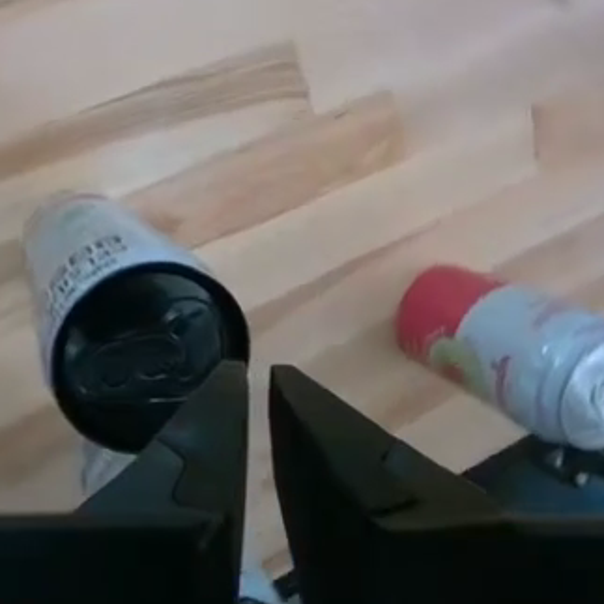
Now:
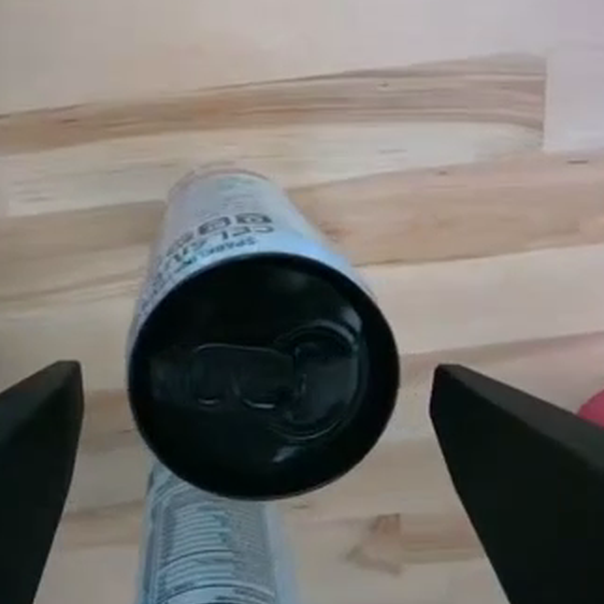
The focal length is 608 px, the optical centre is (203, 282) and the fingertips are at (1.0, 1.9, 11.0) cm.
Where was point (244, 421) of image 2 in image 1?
[146, 392]
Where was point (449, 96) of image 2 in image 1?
[229, 88]
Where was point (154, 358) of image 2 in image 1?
[67, 368]
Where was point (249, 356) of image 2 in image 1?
[137, 344]
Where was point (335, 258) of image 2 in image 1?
[179, 251]
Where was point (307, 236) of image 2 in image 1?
[153, 241]
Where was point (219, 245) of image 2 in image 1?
[92, 271]
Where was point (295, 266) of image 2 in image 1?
[151, 270]
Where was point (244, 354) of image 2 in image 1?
[133, 344]
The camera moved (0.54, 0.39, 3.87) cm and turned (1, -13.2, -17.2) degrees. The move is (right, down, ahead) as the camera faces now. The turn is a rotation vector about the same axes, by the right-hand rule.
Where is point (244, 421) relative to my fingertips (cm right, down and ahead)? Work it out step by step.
Match in image 1: (146, 392)
Lens distortion: small
Corrected for the turn = (146, 392) rotated by (-1, 13.2, 17.2) degrees = (253, 402)
Disparity in y = 402 - 421 = -19 px
Pixels from centre = 402 - 282 = 120 px
Depth = (focal length × move down - pixels from centre × move ahead) / disparity = (608 × 0.39 - 120 × 3.87) / (-19) = (237.12 - 464.4) / (-19) = -227.28 / (-19) = 12.0 cm
Right of the camera = (x - centre x) × depth / focal length = (244 - 203) × 12.0 / 608 = 0.8 cm
Down from the camera = (y - centre y) × depth / focal length = (421 - 282) × 12.0 / 608 = 2.7 cm
From the fingertips = (right, down, depth) - fingertips = (0.8, 2.7, 12.0) - (1.0, 1.9, 11.0) = (-0.2, 0.8, 1.0) cm
Would closing now pinch that exact spot? maybe
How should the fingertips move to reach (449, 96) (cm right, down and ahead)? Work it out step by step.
Match in image 1: (229, 88)
Lens distortion: small
Corrected for the turn = (229, 88) rotated by (-1, 13.2, 17.2) degrees = (429, 129)
Disparity in y = 129 - 96 = 33 px
Pixels from centre = 129 - 282 = -153 px
Depth = (focal length × move down - pixels from centre × move ahead) / disparity = (608 × 0.39 - (-153) × 3.87) / 33 = (237.12 - (-592.11)) / 33 = 829.23 / 33 = 25.1 cm
Right of the camera = (x - centre x) × depth / focal length = (449 - 203) × 25.1 / 608 = 10.2 cm
Down from the camera = (y - centre y) × depth / focal length = (96 - 282) × 25.1 / 608 = -7.7 cm
From the fingertips = (right, down, depth) - fingertips = (10.2, -7.7, 25.1) - (1.0, 1.9, 11.0) = (9.2, -9.6, 14.1) cm
Would closing now pinch that exact spot? no
